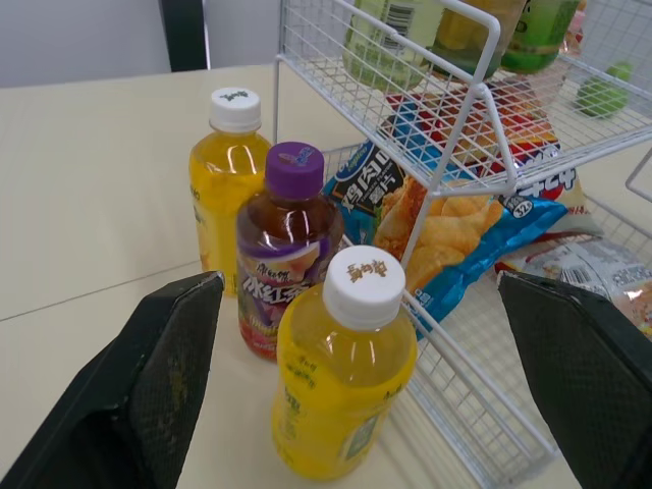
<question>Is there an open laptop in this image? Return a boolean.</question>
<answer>False</answer>
<question>At which pixel can you see any snack bags, and how far away, in millimetres? Not visible? Then just say 'can't see it'.</question>
<answer>column 458, row 218, 275 millimetres</answer>
